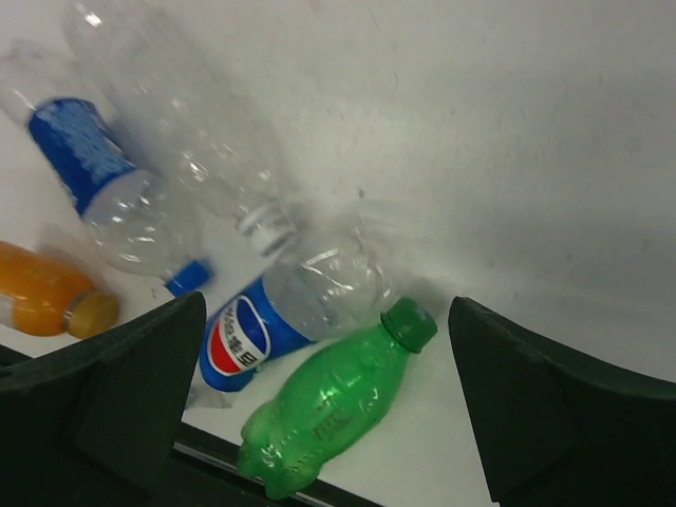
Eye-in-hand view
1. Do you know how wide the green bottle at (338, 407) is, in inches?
2.2
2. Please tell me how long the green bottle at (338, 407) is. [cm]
15.4
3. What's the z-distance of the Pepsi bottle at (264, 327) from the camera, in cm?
25.2
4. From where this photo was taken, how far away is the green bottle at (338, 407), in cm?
24.2
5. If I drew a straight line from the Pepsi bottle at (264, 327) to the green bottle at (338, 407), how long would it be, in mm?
64
